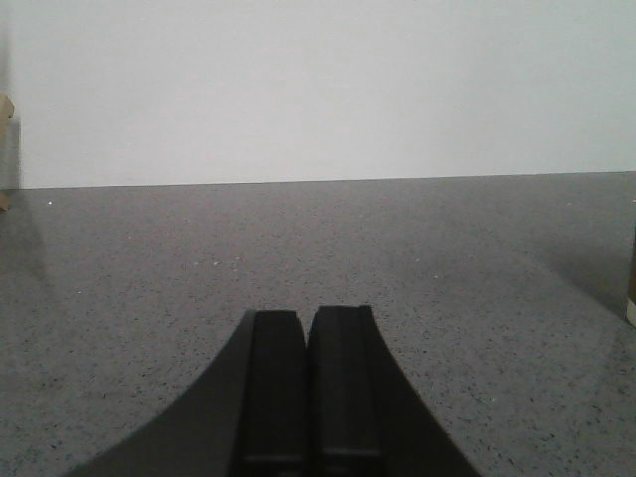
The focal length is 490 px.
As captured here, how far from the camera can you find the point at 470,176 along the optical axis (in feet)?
2.35

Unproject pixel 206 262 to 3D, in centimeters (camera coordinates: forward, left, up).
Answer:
(44.2, 8.9, -4.0)

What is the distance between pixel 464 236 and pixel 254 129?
0.32 m

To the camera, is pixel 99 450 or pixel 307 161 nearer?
pixel 99 450

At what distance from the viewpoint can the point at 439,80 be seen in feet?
2.22

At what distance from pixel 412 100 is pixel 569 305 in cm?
38.8

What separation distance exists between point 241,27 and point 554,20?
0.42 m

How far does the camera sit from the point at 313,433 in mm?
74

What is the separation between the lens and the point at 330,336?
0.10m

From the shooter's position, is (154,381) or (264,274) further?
(264,274)

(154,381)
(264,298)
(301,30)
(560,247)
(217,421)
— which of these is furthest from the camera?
(301,30)

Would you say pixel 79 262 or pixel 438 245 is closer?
pixel 79 262

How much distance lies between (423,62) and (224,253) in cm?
39.7

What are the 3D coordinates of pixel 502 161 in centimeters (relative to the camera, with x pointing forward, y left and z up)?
(72.5, -29.0, 8.3)

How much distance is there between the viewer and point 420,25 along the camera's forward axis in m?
0.65

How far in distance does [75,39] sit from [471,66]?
0.52 meters

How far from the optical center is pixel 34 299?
14.85 inches

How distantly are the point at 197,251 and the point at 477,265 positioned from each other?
0.844ft

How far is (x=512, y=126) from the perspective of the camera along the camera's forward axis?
2.322 ft

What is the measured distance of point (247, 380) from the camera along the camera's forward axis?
0.08 meters

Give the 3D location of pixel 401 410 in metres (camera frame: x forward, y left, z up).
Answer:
(0.078, -0.015, -0.031)

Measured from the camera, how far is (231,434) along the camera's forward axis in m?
0.07

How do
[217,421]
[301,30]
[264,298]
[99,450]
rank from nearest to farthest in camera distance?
[217,421], [99,450], [264,298], [301,30]
